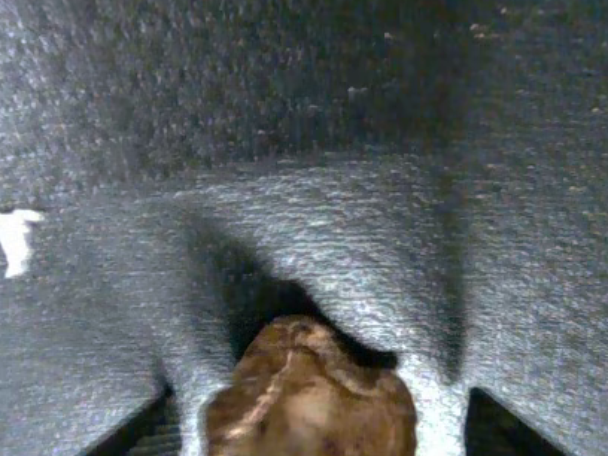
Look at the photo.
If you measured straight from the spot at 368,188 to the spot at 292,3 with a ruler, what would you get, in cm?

Roughly 3.1 centimeters.

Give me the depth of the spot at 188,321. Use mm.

Roughly 92 millimeters.

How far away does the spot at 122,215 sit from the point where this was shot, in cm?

Roughly 8.2 centimeters.

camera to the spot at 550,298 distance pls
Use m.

Roughly 0.096 meters.

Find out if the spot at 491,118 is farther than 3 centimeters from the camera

Yes.

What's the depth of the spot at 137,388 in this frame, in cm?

Roughly 9.8 centimeters.

